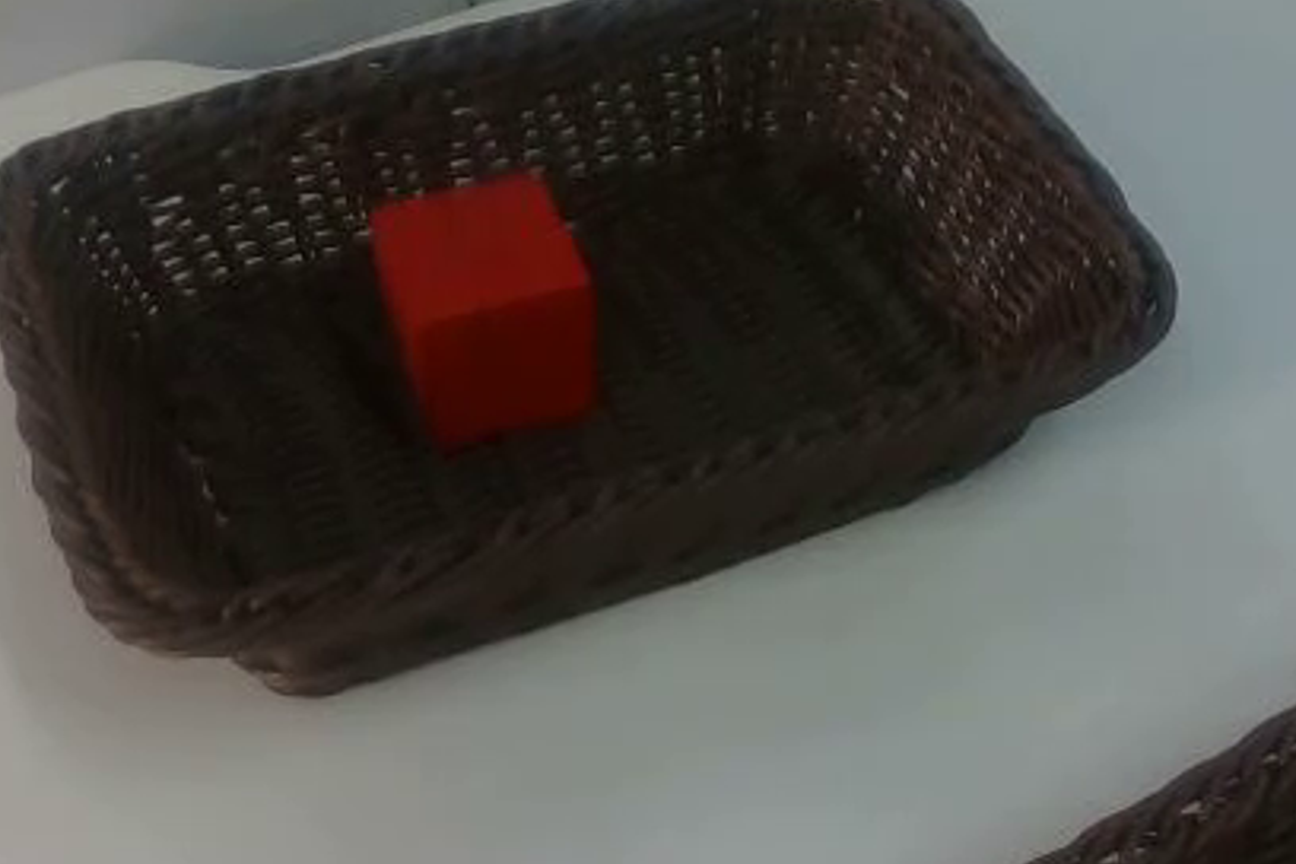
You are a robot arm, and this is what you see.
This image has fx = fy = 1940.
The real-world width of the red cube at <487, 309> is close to 2.1 inches.
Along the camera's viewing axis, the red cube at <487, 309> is 20.0 inches out.
